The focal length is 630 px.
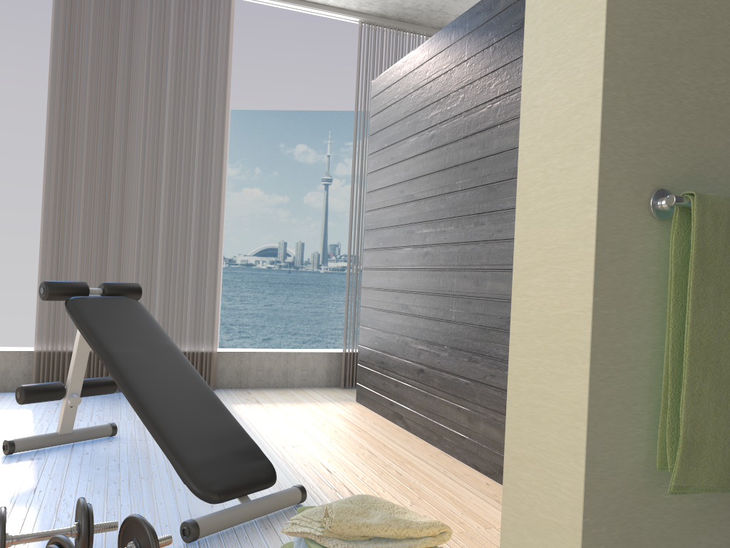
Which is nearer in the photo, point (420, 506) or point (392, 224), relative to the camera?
point (420, 506)

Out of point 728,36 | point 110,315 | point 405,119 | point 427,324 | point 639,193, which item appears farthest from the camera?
point 405,119

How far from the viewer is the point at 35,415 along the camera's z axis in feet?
11.1

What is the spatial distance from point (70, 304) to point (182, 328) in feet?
5.65

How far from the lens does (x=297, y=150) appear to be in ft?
113

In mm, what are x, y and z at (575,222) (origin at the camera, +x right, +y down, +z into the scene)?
(312, -77, 936)

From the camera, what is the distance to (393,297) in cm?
371

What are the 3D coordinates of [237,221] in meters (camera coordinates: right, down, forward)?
(-7.07, -2.89, 34.92)

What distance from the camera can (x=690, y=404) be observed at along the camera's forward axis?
882 mm

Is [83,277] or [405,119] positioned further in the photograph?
[83,277]

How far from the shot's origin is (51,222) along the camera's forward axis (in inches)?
156

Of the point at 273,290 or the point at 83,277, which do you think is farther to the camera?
the point at 273,290

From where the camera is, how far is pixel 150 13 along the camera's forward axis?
4.16 m

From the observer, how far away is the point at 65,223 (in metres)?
3.99

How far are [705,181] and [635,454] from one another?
1.40ft

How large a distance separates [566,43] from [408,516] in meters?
1.32

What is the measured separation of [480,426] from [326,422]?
1.10 m

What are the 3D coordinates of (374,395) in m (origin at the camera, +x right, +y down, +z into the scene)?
(0.06, 0.75, 3.91)

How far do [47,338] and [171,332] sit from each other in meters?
0.75

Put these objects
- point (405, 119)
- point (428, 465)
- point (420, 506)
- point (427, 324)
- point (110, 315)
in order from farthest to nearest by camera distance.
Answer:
point (405, 119)
point (427, 324)
point (428, 465)
point (110, 315)
point (420, 506)

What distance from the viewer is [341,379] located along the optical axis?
4.66 meters

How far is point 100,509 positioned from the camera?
2128 millimetres

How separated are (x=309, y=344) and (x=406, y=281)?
31.0m
